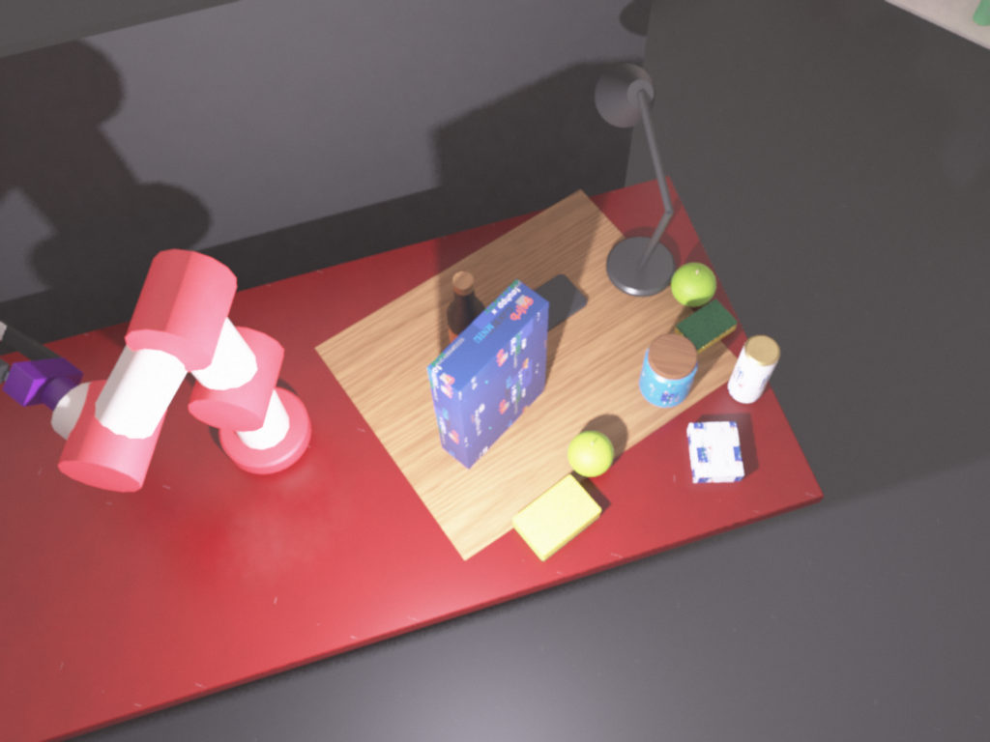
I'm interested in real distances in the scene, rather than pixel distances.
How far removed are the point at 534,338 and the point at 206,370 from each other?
17.47 inches

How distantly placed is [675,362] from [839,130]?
1401 mm

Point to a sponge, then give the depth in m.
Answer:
(556, 517), 1.481 m

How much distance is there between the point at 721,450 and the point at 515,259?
1.578 feet

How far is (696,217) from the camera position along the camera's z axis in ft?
8.182

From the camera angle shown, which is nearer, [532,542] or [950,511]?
[532,542]

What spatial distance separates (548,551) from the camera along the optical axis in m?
1.460

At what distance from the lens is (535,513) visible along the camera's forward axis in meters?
1.485

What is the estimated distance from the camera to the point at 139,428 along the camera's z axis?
128.8 centimetres

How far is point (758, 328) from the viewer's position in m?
2.349

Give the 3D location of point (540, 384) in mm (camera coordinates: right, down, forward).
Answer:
(72, 20, 1573)

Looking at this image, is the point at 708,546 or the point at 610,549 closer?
the point at 610,549

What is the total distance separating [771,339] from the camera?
1.493m

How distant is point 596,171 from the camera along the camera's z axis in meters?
2.041

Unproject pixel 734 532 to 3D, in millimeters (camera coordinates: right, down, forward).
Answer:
(506, 342, 2130)

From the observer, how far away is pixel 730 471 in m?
1.513

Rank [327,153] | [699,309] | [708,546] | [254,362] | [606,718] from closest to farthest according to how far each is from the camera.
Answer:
[254,362], [699,309], [327,153], [606,718], [708,546]

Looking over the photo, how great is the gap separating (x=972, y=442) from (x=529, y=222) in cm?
116.0
